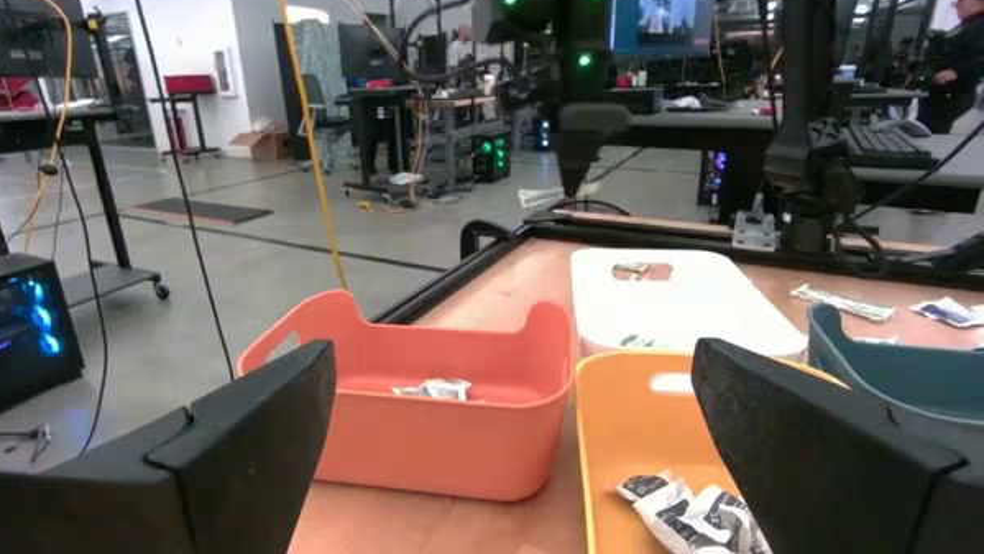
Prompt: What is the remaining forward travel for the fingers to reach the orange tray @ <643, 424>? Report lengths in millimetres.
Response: 168 mm

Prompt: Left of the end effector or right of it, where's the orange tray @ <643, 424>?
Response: right

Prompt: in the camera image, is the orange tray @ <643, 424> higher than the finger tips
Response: no

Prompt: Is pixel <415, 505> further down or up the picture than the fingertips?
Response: down

